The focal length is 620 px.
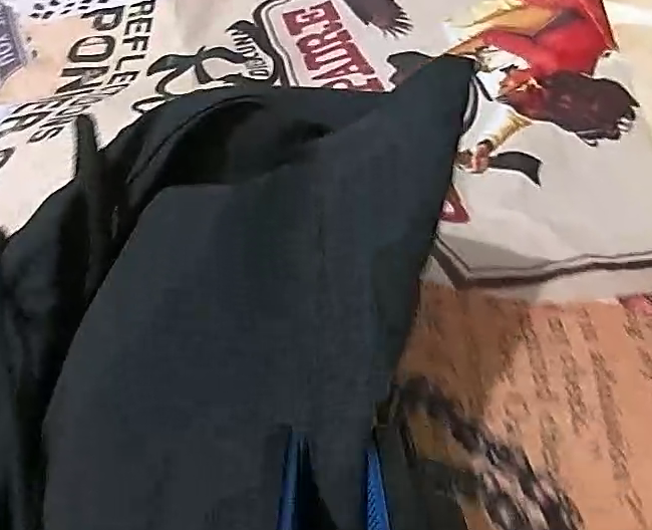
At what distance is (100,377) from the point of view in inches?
6.57

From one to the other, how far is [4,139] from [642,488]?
1.244 feet

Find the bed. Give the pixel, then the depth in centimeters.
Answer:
(591, 193), 28.9 centimeters

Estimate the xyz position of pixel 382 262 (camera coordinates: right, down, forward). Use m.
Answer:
(0.014, -0.001, 0.158)

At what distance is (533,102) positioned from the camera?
0.329m

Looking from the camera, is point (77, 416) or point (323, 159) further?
point (323, 159)

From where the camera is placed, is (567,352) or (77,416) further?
(567,352)

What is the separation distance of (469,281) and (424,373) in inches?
2.08

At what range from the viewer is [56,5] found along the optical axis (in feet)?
1.583

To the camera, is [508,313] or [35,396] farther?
[508,313]

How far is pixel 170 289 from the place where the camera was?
17.2 centimetres

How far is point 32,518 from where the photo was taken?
0.518 ft

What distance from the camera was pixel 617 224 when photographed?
0.275 meters

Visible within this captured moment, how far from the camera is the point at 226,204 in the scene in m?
0.185

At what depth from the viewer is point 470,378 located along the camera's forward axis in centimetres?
18.3

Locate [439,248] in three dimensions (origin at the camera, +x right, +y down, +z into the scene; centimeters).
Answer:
(4.5, -0.7, 24.3)

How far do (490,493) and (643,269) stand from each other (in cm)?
14.1

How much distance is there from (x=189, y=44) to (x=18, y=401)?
0.331 metres
